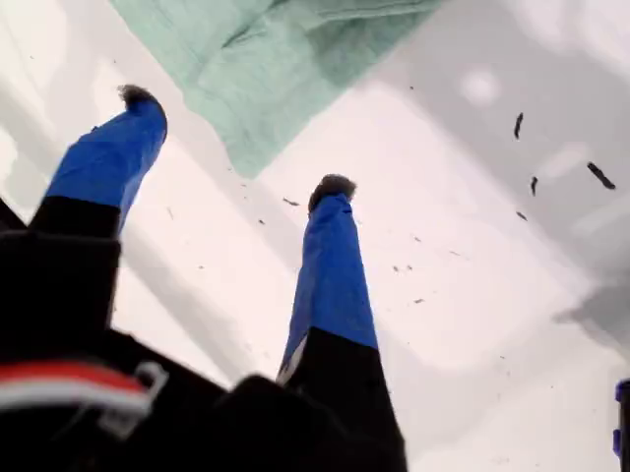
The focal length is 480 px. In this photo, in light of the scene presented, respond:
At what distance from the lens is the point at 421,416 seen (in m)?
0.336

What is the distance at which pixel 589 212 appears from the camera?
8.29 inches

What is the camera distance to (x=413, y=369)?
316mm

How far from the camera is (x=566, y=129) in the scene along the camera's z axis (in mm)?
197

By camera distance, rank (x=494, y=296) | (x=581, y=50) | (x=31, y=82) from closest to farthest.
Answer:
(x=581, y=50)
(x=494, y=296)
(x=31, y=82)

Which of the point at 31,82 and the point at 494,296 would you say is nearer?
the point at 494,296

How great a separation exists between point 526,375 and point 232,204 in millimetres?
206

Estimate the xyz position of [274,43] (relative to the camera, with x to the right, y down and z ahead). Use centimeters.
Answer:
(-1.9, -9.6, 24.1)

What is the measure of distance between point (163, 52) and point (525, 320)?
252mm

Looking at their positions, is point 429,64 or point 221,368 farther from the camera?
point 221,368

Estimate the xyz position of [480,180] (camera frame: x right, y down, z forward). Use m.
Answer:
(0.079, -0.026, 0.227)

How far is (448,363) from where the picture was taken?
299 mm

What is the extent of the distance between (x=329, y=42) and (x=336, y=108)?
0.104 feet

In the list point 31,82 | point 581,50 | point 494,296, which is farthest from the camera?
point 31,82

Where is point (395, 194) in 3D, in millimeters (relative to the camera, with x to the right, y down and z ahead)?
(44, -22, 254)

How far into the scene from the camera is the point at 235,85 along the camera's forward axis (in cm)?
26.7

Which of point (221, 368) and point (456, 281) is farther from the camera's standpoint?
point (221, 368)

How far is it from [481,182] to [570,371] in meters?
0.119

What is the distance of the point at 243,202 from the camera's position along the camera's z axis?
0.315 m

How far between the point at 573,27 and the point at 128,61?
248 mm

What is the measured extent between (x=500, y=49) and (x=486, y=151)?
4.4 cm

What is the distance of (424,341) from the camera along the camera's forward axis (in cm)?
29.9

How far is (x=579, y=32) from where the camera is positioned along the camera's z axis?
17.7 cm
